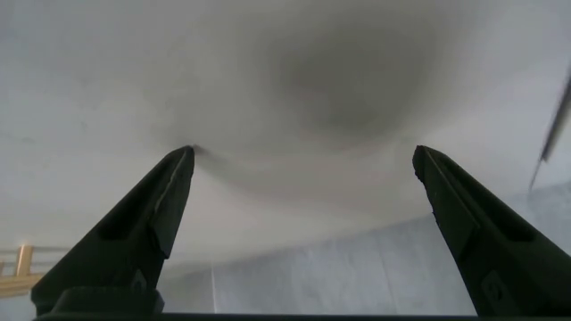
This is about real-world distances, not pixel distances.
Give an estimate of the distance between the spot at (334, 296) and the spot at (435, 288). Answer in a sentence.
I'd say 8.7 inches.
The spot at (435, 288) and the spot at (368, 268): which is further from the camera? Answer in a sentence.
The spot at (368, 268), it's more distant.
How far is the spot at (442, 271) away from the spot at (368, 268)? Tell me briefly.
Best guess: 5.8 inches.
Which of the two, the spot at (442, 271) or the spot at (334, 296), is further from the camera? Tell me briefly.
The spot at (334, 296).
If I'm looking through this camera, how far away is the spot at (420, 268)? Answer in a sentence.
The depth is 22.2 inches.
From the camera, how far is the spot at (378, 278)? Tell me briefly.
About 24.0 inches.
